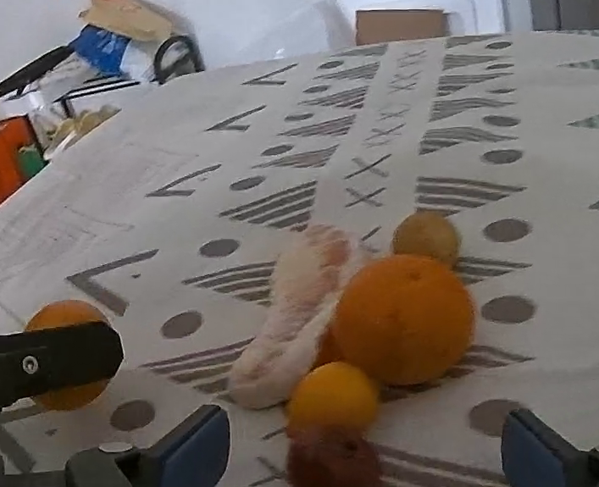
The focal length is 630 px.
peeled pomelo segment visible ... 1
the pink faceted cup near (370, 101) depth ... No pink faceted cup in this image
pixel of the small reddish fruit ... (334, 467)
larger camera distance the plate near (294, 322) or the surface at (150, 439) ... Can't see any plate
